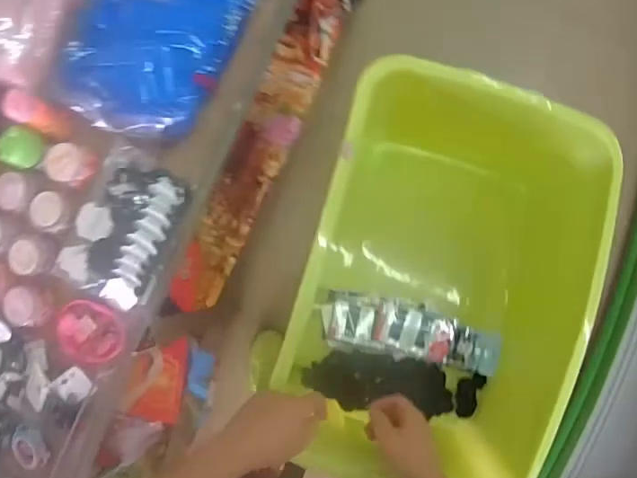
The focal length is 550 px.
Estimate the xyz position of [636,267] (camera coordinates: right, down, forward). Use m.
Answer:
(0.881, 0.082, 1.321)

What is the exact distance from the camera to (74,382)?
661 mm

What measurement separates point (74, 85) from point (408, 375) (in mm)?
708

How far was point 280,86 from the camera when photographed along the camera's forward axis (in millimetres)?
1256

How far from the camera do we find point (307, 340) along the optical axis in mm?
944

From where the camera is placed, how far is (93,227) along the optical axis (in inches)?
26.78

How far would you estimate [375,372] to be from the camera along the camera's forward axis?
0.936 meters

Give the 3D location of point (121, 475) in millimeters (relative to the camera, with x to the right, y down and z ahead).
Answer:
(-456, 586, 1193)

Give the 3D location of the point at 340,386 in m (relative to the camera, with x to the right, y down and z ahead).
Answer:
(0.044, 0.252, 0.924)

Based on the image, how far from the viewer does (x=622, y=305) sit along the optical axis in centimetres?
131.4

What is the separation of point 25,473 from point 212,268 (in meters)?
0.631

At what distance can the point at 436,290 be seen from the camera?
3.117 feet

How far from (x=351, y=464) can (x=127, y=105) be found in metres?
0.550

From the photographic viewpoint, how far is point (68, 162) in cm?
67.3

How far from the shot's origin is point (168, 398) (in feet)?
3.909
